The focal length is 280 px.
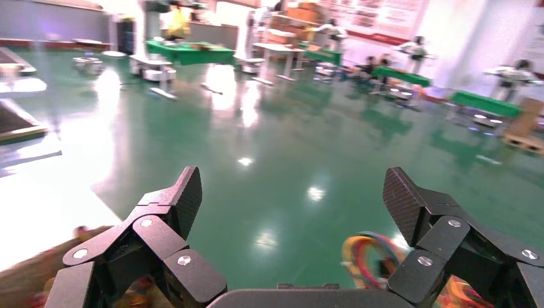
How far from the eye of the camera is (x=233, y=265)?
1.43 m

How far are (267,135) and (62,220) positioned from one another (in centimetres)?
214.7

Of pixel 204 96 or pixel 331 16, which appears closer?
pixel 204 96

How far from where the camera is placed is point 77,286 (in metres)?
0.07

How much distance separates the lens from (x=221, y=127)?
9.297ft

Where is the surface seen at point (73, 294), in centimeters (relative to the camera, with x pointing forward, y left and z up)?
(7.0, 5.1, -3.5)

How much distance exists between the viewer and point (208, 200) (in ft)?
6.06

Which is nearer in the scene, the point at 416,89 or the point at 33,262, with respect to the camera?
the point at 33,262

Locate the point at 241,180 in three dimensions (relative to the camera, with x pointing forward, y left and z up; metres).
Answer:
(2.100, 0.243, -0.175)

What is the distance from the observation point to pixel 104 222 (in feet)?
2.62

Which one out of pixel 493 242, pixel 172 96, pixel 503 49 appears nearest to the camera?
pixel 493 242

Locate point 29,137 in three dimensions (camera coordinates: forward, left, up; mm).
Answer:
(1482, 1306, 105)

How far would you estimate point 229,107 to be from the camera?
333.1cm

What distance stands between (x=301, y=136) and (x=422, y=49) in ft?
13.11

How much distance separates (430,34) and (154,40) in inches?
192.84

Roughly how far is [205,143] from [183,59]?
1368mm

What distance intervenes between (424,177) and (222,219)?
2017 millimetres

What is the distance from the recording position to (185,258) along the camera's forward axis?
0.08 m

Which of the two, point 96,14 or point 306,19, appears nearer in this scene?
point 96,14

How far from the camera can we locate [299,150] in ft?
8.72

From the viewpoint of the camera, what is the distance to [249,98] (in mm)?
3721

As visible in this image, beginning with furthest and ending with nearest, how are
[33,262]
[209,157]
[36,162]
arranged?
[209,157] → [36,162] → [33,262]

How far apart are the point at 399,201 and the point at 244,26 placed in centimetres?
548.7
